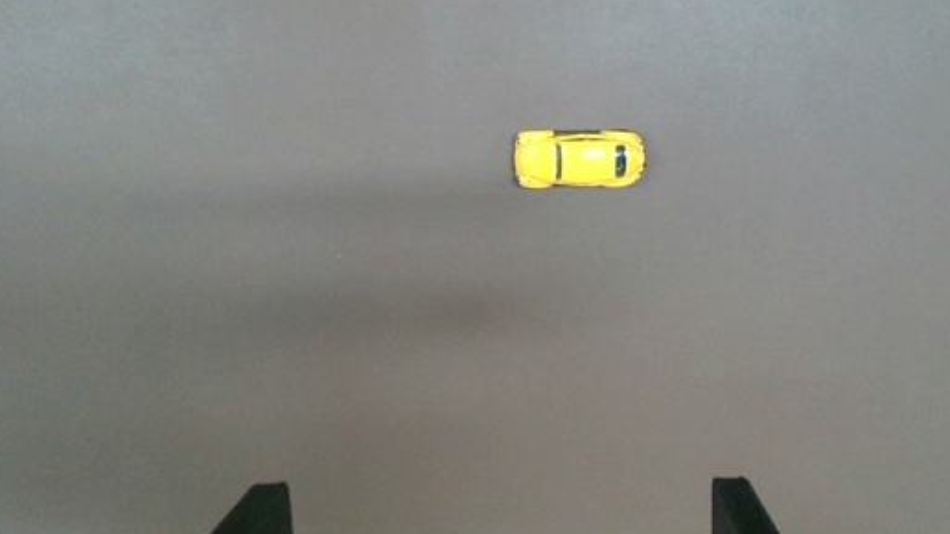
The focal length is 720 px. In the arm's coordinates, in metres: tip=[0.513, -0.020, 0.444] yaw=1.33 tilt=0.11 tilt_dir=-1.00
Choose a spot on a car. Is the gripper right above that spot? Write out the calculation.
Car: pixel (580, 159)
Where the gripper would land: (572, 198)
Offset right in the image ≈ 0.009 m
Offset up in the image ≈ 0.038 m
Image right, in the arm's axes = (cos(yaw), sin(yaw)) = (cos(1.33), sin(1.33)) = (0.238, 0.971)
Image up, in the arm's axes = (-sin(yaw), cos(yaw)) = (-0.971, 0.238)
Move = offset right * image right + offset up * image up = 0.009 * (0.238, 0.971) + 0.038 * (-0.971, 0.238) = (-0.035, 0.018) m
New position = tip + move = (0.513, -0.020) + (-0.035, 0.018) = (0.478, -0.002) m
Distance to move = sqrt((-0.035)^2 + 0.018^2) = 0.039 m
Lined up (within 0.02 m)? 0.039 >= 0.02, so no
